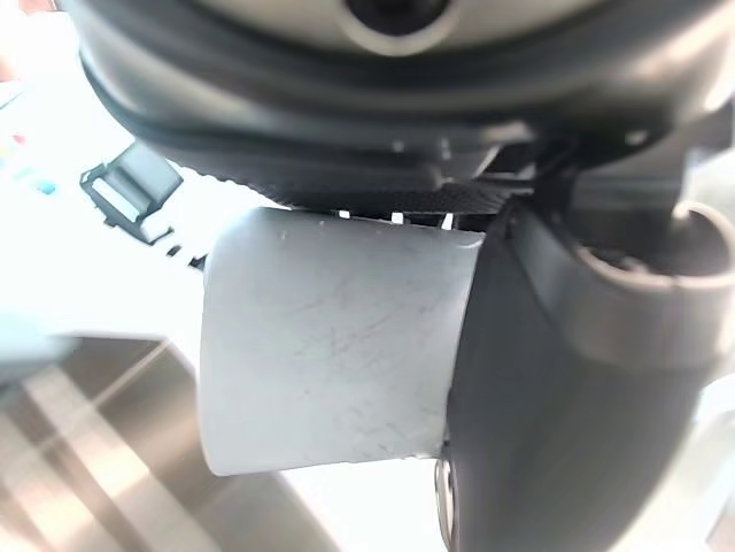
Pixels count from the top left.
<question>Now find how far the spot at pixel (213, 368) is from the spot at pixel (410, 301). [centimetres]</question>
<answer>4.4 cm</answer>
<question>Could you estimate how far the spot at pixel (363, 445) is from the camera (centimetres)?</question>
<answer>7.6 cm</answer>
<question>Measure the spot at pixel (618, 176) to the spot at pixel (363, 445), straight line. [centimetres]</question>
<answer>6.9 cm</answer>
<question>At what distance from the camera does the spot at pixel (410, 301) appear (centimetres)?</question>
<answer>7.4 cm</answer>
<question>depth check: the spot at pixel (213, 368) beyond the spot at pixel (618, 176)?</question>
<answer>yes</answer>
<question>When you look at this photo, can you tell me which of the two, the spot at pixel (566, 274) or the spot at pixel (202, 383), is positioned farther away from the camera that took it?</question>
<answer>the spot at pixel (202, 383)</answer>
<question>The spot at pixel (320, 245) — depth (centimetres)?</question>
<answer>8.0 cm</answer>
<question>Estimate the true distance between the spot at pixel (566, 274) and the spot at pixel (202, 383). [centimetres]</question>
<answer>7.2 cm</answer>
